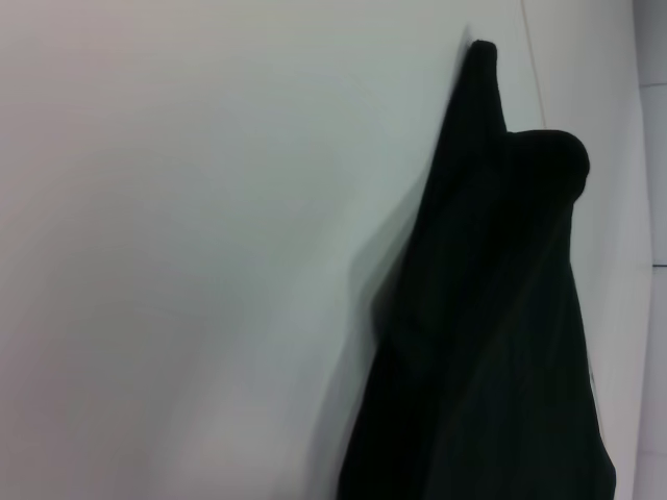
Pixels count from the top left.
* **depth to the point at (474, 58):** 29.3 cm
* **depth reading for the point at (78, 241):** 11.4 cm
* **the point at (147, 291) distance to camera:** 12.7 cm
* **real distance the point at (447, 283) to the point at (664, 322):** 100.1 cm
